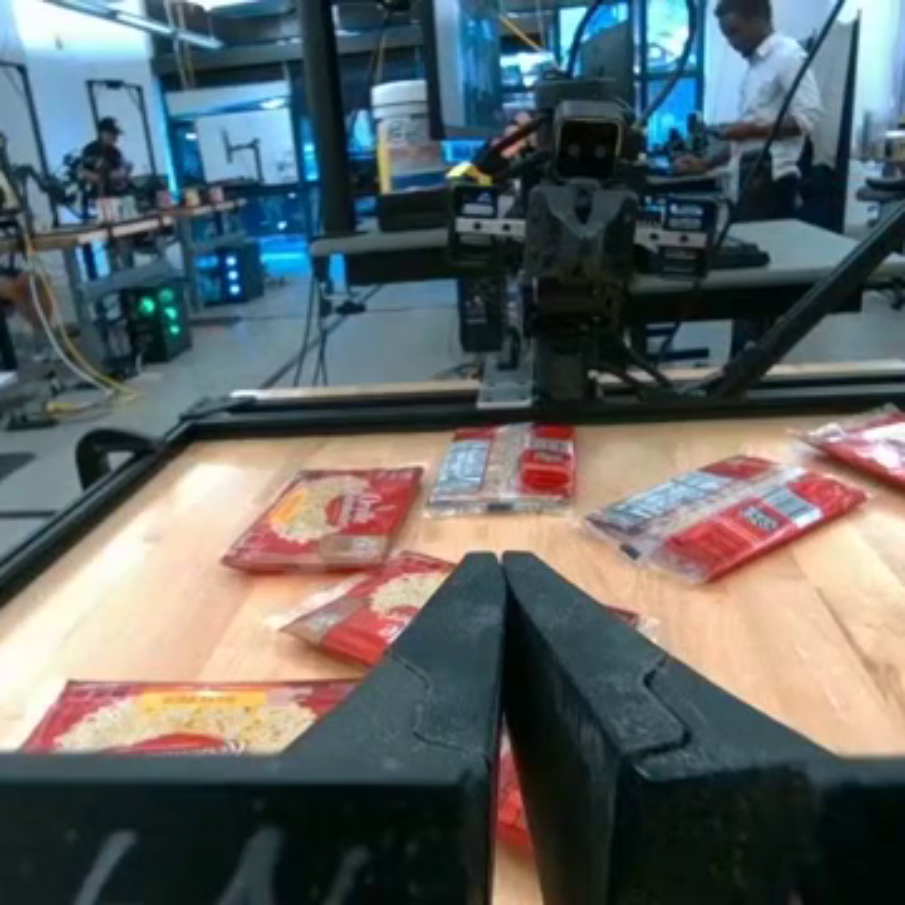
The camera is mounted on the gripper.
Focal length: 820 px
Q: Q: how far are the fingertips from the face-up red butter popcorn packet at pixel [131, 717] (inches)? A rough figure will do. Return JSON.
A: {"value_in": 12}
